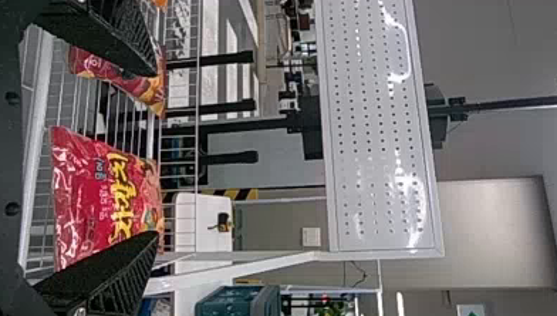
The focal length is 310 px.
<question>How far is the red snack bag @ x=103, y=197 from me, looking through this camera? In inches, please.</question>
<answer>15.6 in</answer>
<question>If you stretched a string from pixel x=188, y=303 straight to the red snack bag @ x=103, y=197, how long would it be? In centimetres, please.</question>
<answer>77.5 cm</answer>
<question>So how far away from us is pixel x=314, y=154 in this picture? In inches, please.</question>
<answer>63.0 in</answer>
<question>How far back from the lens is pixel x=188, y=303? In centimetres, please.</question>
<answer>103.4 cm</answer>
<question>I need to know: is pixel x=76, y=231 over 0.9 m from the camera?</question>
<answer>no</answer>
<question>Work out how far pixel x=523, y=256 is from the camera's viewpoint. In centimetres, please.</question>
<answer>192.4 cm</answer>
